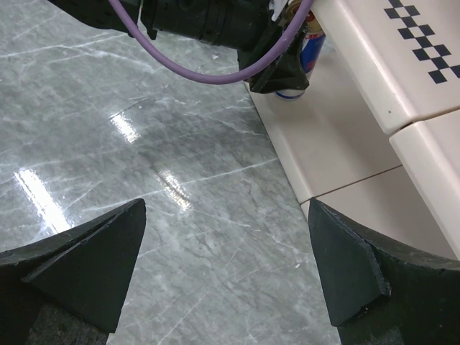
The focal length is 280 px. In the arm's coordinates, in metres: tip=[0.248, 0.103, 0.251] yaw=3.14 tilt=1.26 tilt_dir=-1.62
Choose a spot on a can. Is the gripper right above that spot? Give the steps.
Can: at (315, 36)
Spot straight below the gripper: (207, 253)
Offset right in the image ≈ 0.107 m
Offset up in the image ≈ 0.223 m
Image right, in the arm's axes = (cos(yaw), sin(yaw)) = (cos(3.14), sin(3.14)) = (-1.000, 0.002)
Image up, in the arm's axes = (-sin(yaw), cos(yaw)) = (-0.002, -1.000)
Move = offset right × image right + offset up × image up = 0.107 × (-1.000, 0.002) + 0.223 × (-0.002, -1.000) = (-0.107, -0.223) m
New position = tip + move = (0.248, 0.103) + (-0.107, -0.223) = (0.141, -0.120) m
Length of the move = √((-0.107)² + (-0.223)²) = 0.247 m
Lined up (within 0.02 m)? 0.247 ≥ 0.02, so no
